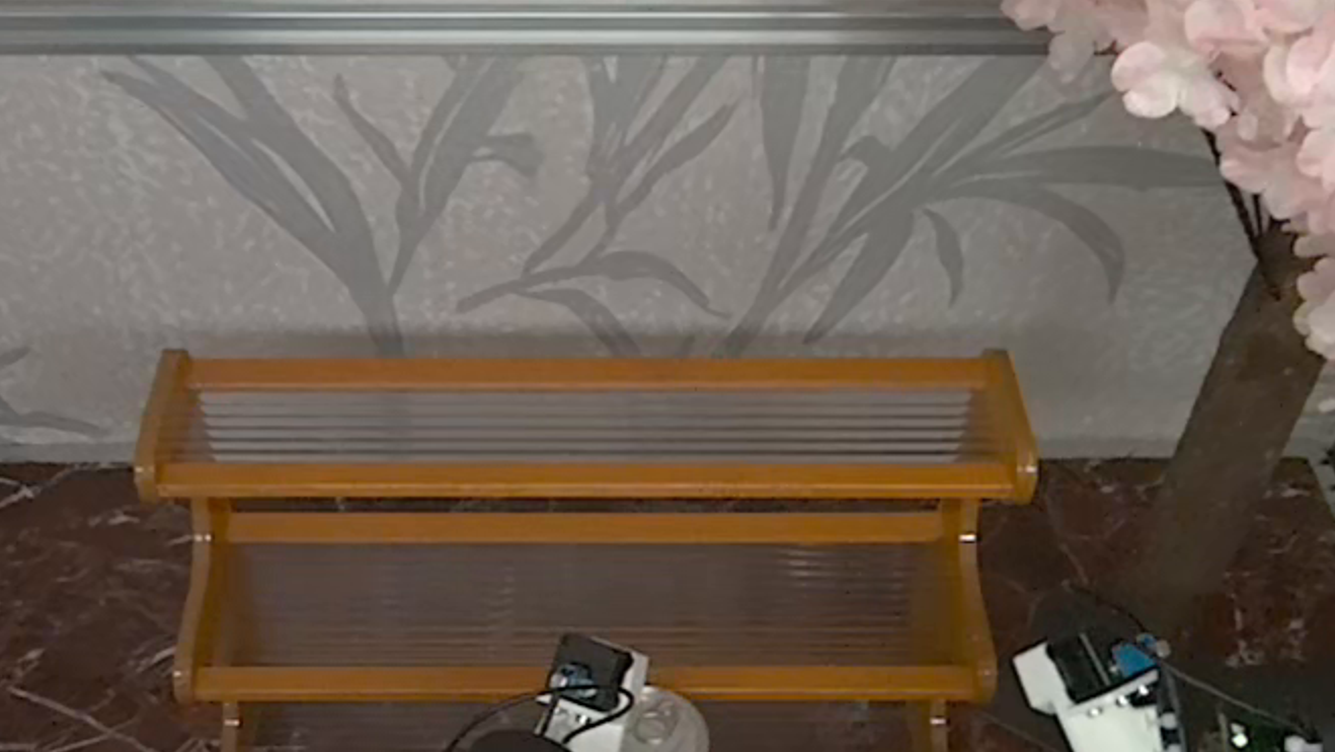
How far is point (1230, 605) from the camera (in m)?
1.136
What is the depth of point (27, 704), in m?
1.081
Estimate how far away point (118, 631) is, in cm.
112.8
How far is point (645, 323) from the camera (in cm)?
118.0
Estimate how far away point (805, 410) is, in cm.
119.7
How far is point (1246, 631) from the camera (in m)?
1.121
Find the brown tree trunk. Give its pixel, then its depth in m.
(1206, 515), 0.915 m
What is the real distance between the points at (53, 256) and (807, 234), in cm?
56.8
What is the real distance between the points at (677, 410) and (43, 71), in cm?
52.5
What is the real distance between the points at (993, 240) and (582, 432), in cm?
35.3
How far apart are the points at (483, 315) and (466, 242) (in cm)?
7.0
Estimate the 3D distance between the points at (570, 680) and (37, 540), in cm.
65.6
